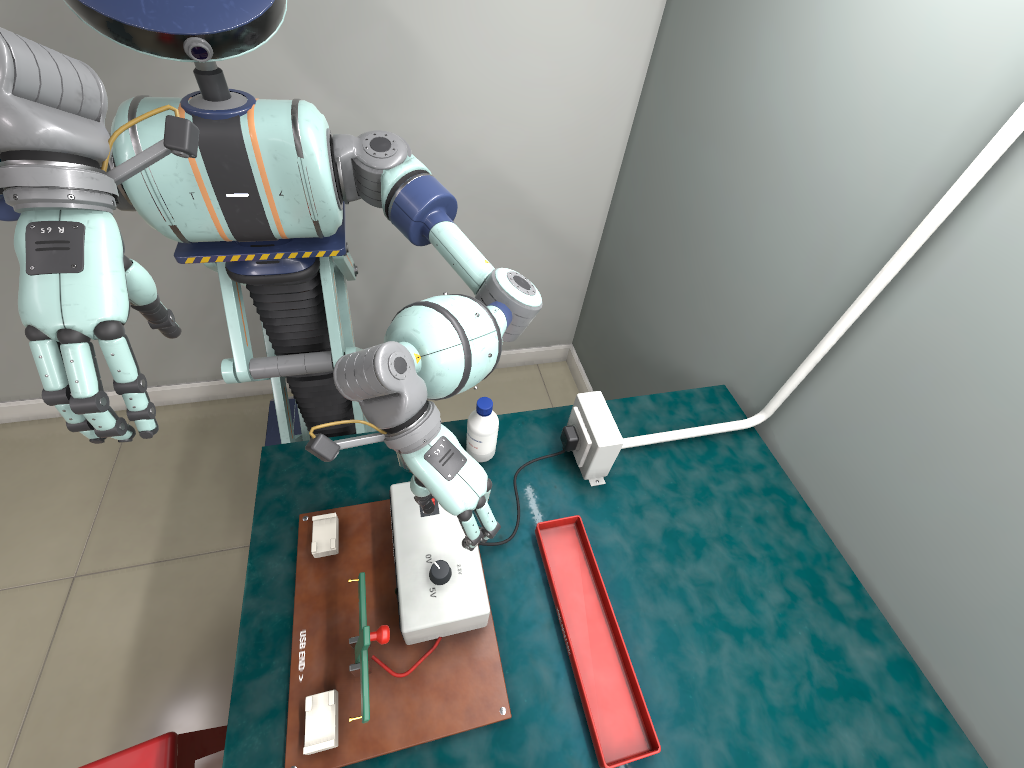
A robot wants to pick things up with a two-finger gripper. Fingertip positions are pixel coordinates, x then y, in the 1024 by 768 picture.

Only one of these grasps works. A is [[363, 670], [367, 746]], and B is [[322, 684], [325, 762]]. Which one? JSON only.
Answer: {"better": "B", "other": "misses"}

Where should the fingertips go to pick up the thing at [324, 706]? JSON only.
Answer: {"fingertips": [[299, 727], [347, 715]]}

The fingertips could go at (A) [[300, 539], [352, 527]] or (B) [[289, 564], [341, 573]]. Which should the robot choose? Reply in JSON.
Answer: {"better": "A", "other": "misses"}

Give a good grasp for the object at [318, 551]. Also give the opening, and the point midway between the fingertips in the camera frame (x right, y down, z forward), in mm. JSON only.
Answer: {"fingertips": [[307, 540], [344, 534]], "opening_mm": 56, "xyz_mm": [-300, 248, 739]}

